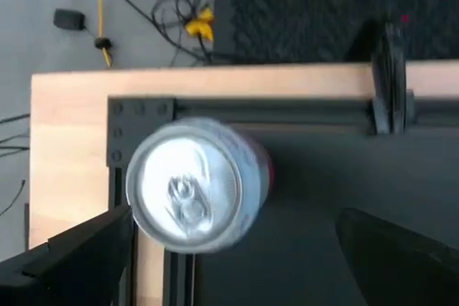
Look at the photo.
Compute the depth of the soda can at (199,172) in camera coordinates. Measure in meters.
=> 0.130 m or so.
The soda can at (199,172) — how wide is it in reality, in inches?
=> Approximately 2.5 in.
